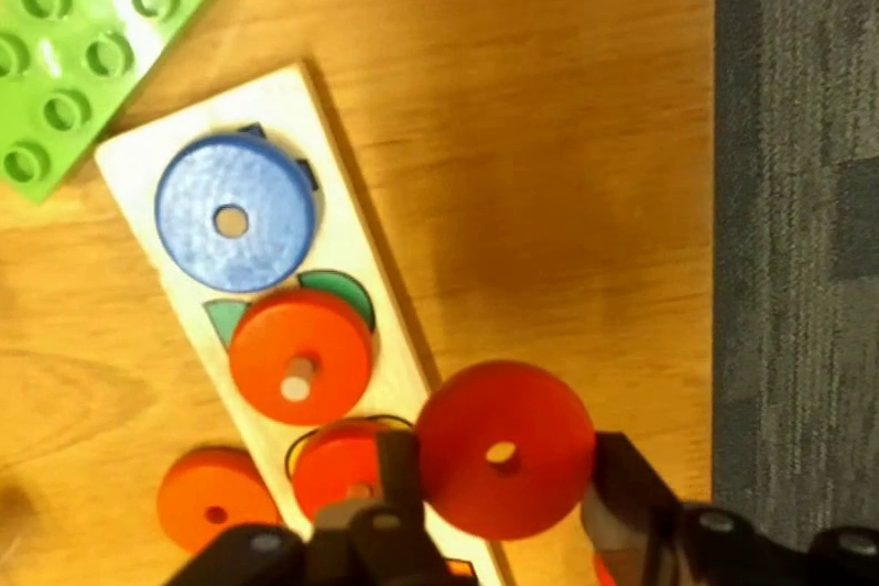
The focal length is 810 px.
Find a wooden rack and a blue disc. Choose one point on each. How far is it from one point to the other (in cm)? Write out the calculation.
Wooden rack: pixel (342, 228), depth ≈ 19.3 cm
Blue disc: pixel (197, 203), depth ≈ 18.0 cm
Gap in the image plane ≈ 3.2 cm
Depth gap = 19.3 − 18.0 = 1.3 cm
Straight-line distance = √(gap in the image plane² + depth gap²) = √(3.2² + 1.3²) = 3.5 cm
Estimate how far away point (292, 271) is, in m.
0.187
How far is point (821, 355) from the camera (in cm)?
118.6
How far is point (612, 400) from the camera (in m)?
0.233
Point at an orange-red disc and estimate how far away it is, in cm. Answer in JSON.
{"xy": [498, 407], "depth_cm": 15.2}
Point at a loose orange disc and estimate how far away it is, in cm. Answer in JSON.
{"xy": [209, 484], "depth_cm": 23.3}
